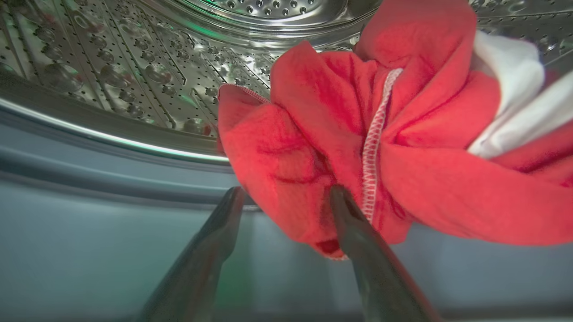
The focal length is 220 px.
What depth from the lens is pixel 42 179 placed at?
9.8cm

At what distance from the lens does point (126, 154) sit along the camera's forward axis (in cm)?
12.8

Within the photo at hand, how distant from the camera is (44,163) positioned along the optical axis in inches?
3.95

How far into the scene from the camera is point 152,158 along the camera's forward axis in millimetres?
135

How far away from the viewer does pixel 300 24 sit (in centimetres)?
30.9

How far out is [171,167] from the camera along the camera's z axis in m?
0.137
